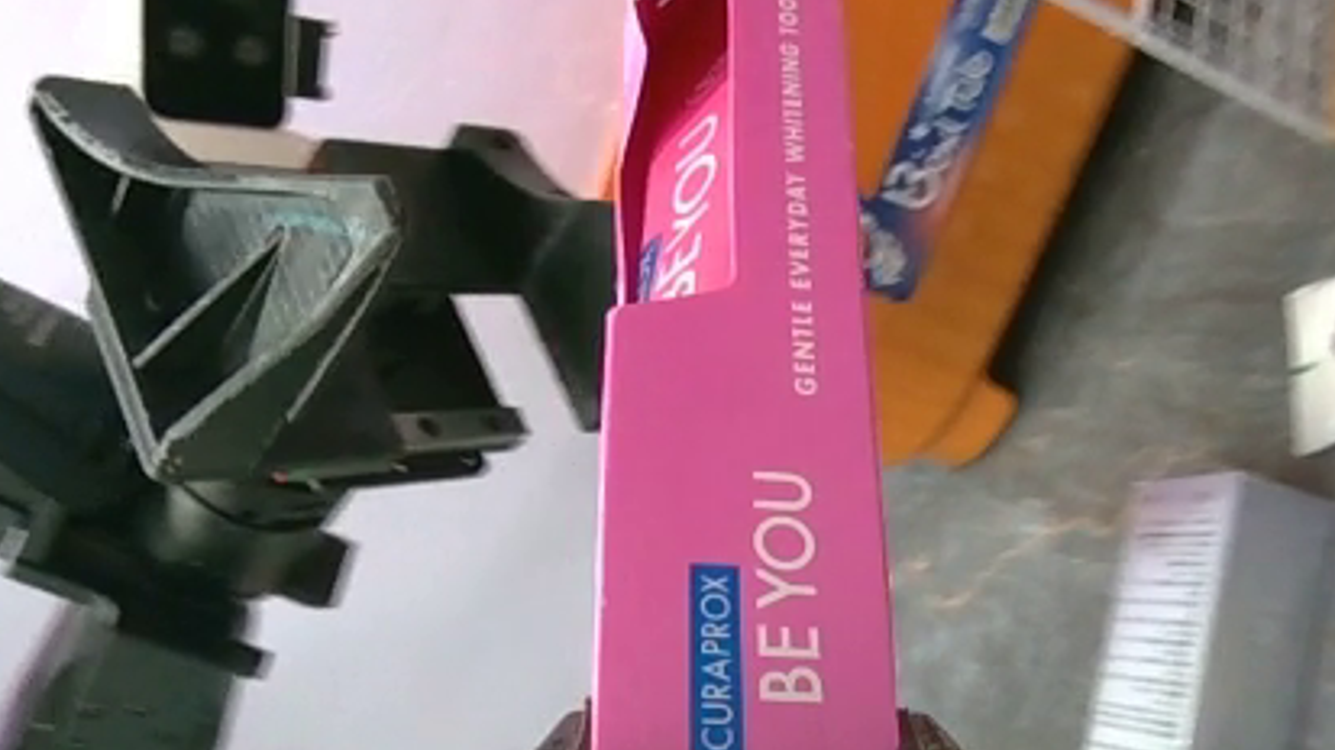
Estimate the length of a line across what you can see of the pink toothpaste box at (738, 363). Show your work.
Actual size ≈ 3.1 cm
Edges: (606, 363), (867, 363)
Size in the image = 867 − 606 = 261 px
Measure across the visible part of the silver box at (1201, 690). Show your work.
Actual size ≈ 5.4 cm
Edges: (1101, 669), (1301, 712)
Size in the image = √((1301 − 1101)² + (712 − 669)²) = 205 px
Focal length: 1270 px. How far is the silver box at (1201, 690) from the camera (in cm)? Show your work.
Depth = focal length × actual size ÷ size in the image = 1270 × 5.4 ÷ 205 = 33.5 cm
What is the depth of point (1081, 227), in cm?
50.7
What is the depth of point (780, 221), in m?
0.160
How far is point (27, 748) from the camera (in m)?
0.382
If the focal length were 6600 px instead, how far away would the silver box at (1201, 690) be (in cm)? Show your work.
Depth = focal length × actual size ÷ size in the image = 6600 × 5.4 ÷ 205 = 173.9 cm
